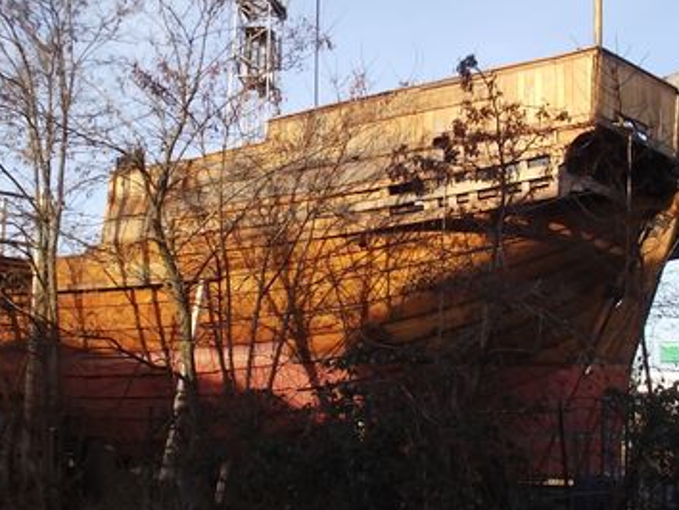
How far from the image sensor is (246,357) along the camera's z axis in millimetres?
15063

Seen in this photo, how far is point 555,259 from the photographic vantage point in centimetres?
1483

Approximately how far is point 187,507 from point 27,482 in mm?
4910

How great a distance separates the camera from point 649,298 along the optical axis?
10766 millimetres

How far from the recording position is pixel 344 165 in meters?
14.2

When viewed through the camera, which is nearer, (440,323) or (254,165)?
(440,323)

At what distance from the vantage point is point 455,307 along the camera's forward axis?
11658 mm

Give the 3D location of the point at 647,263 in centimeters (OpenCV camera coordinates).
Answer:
(381, 11, 1380)

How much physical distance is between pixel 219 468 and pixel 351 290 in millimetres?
3142

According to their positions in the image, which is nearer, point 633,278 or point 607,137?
point 633,278

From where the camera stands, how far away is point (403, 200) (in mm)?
13503

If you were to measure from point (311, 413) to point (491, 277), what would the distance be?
2223 millimetres

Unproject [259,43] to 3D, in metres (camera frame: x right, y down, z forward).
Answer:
(-1.06, -2.83, 14.89)

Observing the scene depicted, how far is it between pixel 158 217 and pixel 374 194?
268cm

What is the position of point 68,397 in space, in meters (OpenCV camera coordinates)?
(-4.04, 2.13, 16.63)

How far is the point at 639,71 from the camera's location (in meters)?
14.6

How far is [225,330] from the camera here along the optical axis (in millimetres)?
14548

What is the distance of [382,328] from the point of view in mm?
13069

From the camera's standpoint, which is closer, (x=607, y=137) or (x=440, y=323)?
(x=440, y=323)

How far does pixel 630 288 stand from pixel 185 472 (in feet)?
16.9

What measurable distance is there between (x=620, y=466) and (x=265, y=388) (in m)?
4.79
